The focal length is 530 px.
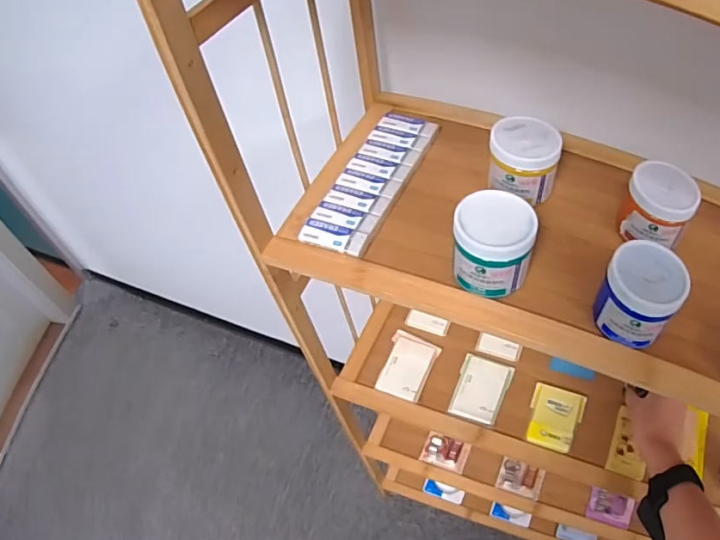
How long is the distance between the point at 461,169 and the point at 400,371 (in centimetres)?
28.9

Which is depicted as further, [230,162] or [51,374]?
[51,374]

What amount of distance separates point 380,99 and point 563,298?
28.0cm

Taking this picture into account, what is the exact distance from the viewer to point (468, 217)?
348 mm

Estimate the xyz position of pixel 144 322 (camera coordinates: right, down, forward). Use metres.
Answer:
(-0.705, 0.143, 1.624)

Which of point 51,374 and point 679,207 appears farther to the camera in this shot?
point 51,374

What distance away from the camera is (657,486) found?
16.69 inches

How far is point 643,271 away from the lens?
1.011ft

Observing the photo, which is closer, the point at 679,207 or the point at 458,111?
the point at 679,207

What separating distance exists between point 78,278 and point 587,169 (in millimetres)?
1747

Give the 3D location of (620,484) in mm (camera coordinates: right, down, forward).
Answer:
(305, 245, 529)

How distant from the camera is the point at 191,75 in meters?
0.29

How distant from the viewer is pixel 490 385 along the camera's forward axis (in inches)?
24.33

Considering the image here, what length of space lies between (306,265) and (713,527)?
0.41 m

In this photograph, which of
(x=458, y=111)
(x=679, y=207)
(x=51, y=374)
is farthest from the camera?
(x=51, y=374)

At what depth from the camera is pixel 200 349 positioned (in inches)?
59.55

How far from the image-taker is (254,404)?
1382mm

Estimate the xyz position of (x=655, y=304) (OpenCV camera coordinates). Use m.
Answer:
(0.186, 0.015, 0.300)

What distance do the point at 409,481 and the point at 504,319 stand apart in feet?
2.78

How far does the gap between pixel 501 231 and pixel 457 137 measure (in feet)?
0.58

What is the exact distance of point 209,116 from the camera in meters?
0.32

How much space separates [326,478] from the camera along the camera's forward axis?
125.1 centimetres

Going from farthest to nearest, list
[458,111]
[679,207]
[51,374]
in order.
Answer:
[51,374], [458,111], [679,207]
